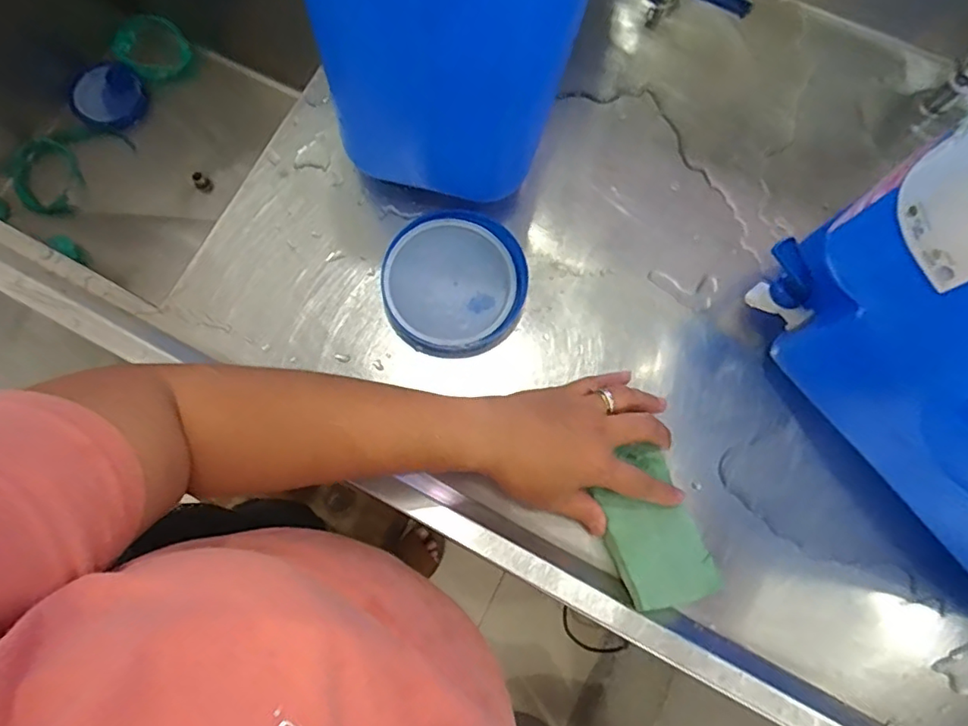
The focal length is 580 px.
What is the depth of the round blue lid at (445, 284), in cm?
49.5
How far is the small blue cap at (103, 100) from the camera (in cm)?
97.0
